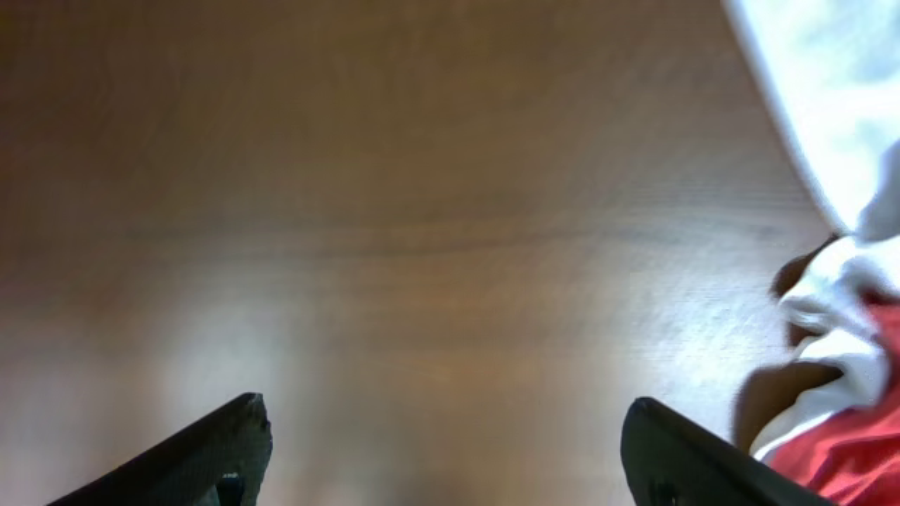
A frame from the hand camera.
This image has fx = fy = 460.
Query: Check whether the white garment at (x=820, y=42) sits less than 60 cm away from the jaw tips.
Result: yes
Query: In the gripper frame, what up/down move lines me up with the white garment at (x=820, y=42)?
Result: up: 7.2 cm
